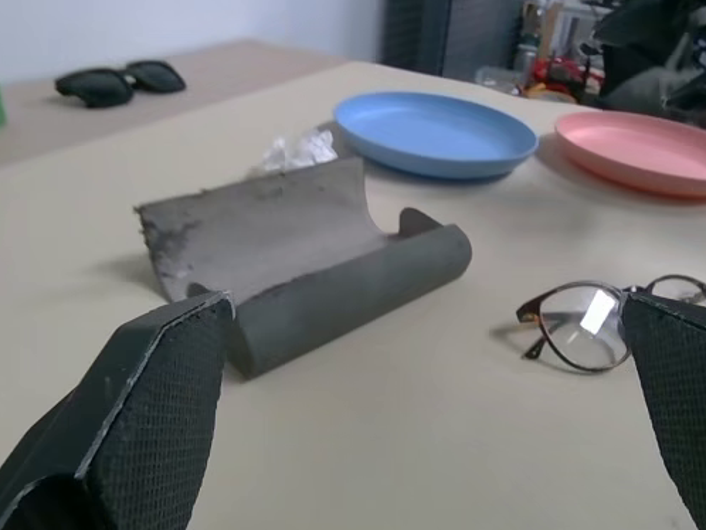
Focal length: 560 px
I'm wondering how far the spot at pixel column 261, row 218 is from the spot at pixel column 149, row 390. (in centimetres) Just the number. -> 27.9
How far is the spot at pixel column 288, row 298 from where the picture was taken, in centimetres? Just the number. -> 25.9
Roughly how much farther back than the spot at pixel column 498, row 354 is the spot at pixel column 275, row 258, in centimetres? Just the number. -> 6.4
